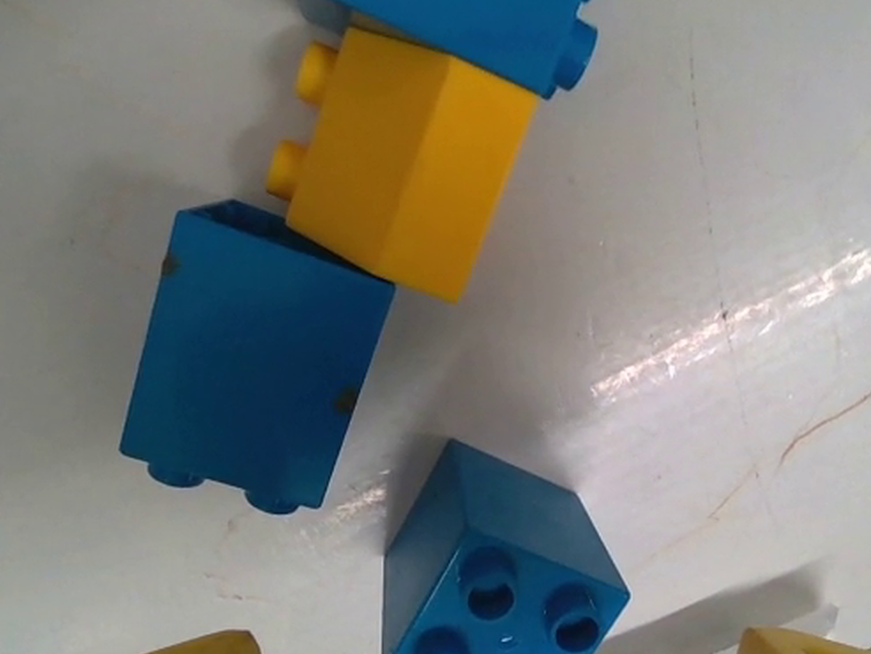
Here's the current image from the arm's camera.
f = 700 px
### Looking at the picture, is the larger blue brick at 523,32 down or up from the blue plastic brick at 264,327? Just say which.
Up.

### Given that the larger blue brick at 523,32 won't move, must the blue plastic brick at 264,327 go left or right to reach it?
Right.

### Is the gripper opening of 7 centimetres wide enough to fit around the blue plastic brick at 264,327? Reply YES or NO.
YES.

